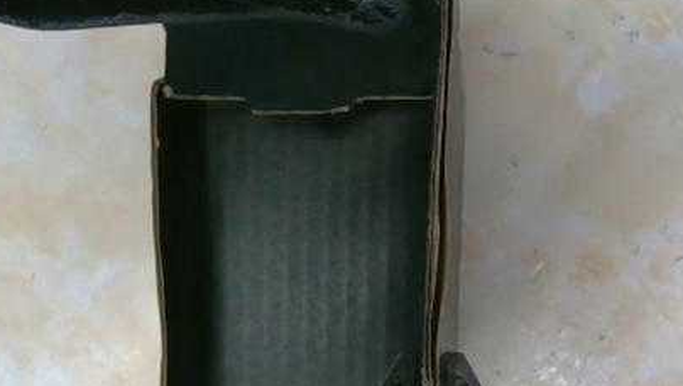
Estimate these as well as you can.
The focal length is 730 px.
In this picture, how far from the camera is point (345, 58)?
209 mm, roughly.
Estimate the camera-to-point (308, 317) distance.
Estimated at 233 mm.
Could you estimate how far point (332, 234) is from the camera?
It's 231 mm away.
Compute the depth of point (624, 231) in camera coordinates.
It's 224 mm away.
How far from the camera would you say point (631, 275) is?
224 mm or so.
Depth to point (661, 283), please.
It's about 223 mm away.
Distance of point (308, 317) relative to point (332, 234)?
Roughly 27 mm.
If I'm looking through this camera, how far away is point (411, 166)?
The camera is 226 mm from point (411, 166).
